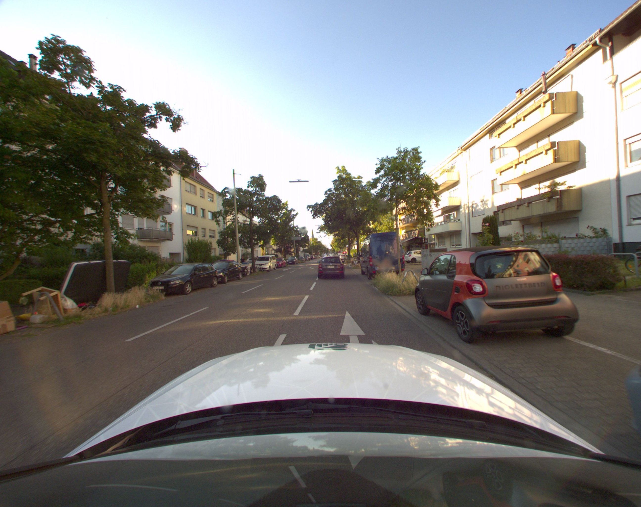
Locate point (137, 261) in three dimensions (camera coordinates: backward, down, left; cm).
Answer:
(-1734, 70, 1354)

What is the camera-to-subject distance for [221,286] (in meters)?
14.9

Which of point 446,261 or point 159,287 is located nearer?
point 446,261

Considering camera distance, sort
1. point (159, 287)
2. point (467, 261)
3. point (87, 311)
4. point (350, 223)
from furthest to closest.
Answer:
point (350, 223) → point (159, 287) → point (87, 311) → point (467, 261)

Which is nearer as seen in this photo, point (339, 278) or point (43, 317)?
point (43, 317)

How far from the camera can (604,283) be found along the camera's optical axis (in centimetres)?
673

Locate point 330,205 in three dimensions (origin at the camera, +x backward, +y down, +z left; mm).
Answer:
(-26837, -5108, -558)

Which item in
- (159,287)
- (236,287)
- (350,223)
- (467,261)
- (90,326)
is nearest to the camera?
(467,261)

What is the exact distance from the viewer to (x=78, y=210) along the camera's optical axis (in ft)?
39.1

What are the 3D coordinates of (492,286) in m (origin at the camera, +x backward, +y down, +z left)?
(-3.82, 0.54, -2.67)

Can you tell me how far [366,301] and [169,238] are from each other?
24.5m

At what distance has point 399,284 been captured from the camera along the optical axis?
872cm

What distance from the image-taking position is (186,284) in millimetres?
11612

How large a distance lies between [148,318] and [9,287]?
6136 mm

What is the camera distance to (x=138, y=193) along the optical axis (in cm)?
1010

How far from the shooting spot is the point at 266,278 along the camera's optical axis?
1784cm

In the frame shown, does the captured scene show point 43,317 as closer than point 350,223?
Yes

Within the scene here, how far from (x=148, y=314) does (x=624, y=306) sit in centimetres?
1225

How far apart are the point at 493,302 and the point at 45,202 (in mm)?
14313

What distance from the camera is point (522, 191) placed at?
58.9ft

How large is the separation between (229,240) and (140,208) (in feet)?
53.4

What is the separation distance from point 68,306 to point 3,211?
3.52 meters

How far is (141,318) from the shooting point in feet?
22.3
